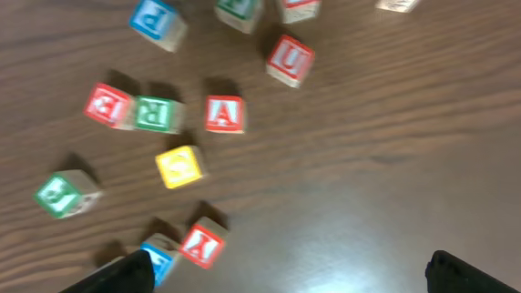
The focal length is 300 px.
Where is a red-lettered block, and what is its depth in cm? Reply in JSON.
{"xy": [110, 103], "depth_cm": 24.6}
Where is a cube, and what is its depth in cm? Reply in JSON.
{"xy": [68, 195], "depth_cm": 24.8}
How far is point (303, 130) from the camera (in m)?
0.284
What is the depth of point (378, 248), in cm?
29.3
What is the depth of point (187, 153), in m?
0.251
